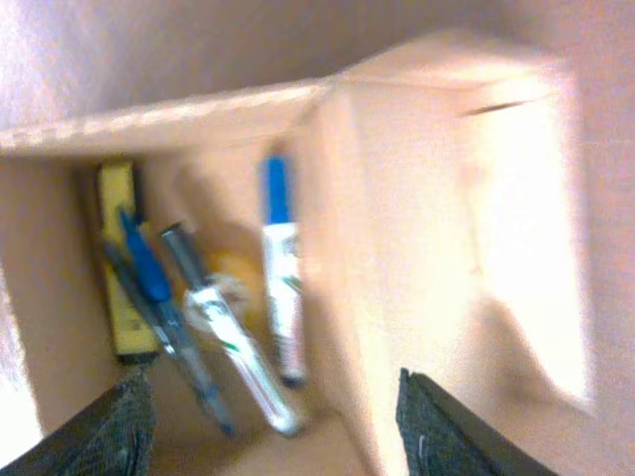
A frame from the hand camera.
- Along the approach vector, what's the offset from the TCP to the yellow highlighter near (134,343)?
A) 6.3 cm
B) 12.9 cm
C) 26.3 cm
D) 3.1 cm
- B)
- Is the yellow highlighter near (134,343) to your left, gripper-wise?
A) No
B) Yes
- B)
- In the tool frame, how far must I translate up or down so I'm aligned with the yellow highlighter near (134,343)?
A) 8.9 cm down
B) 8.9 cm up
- A)
